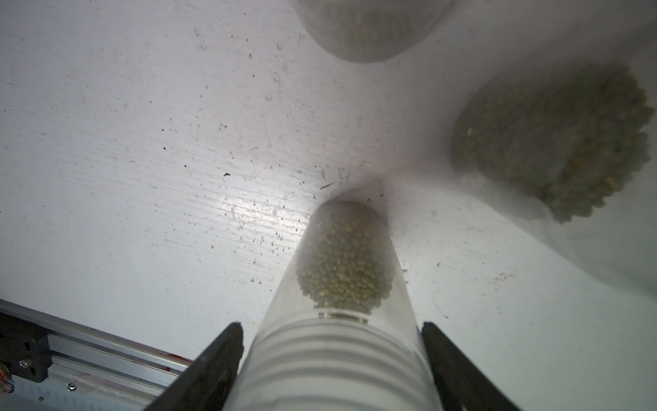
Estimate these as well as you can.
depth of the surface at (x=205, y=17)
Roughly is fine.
I'd say 14 cm.
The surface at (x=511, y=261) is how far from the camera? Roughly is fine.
About 17 cm.
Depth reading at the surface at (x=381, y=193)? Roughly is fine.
Its depth is about 16 cm.
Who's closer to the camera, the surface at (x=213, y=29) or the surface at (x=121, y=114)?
The surface at (x=213, y=29) is in front.
